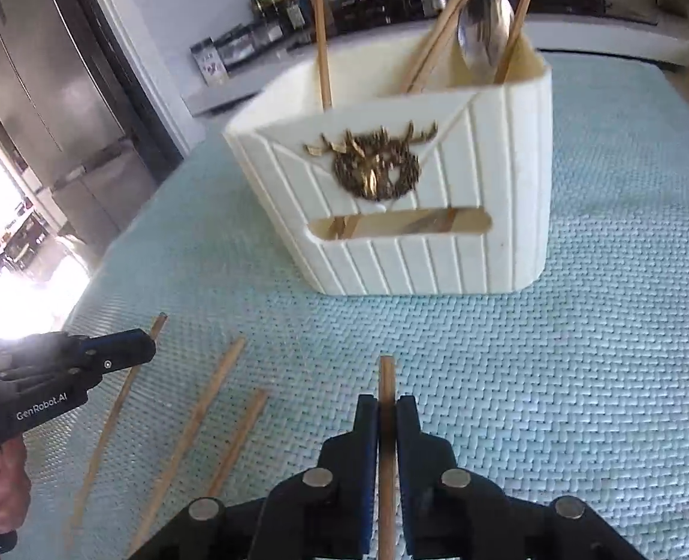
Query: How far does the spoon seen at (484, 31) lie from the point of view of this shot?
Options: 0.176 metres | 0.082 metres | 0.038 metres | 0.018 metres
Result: 0.176 metres
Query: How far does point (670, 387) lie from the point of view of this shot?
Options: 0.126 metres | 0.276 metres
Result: 0.126 metres
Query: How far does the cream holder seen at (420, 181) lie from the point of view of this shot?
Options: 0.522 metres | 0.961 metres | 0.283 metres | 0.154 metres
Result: 0.154 metres
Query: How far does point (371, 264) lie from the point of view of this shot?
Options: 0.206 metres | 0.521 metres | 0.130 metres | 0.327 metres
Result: 0.206 metres
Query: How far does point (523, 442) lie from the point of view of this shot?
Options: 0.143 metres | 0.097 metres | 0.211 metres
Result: 0.143 metres
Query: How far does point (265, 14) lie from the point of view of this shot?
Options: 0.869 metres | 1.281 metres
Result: 0.869 metres
